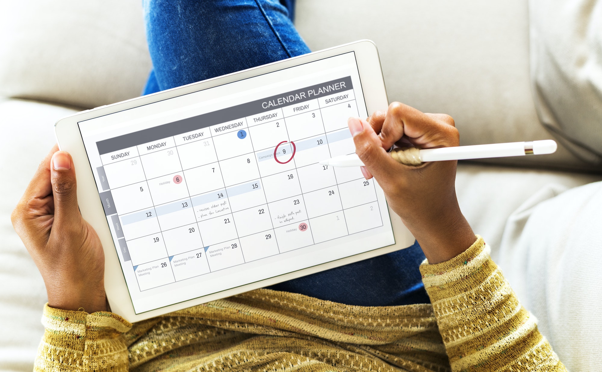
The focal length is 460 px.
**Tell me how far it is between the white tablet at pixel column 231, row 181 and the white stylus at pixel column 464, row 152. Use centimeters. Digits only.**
18.7

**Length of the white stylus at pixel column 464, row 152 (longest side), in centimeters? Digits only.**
15.3

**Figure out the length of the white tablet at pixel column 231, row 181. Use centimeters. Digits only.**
26.7

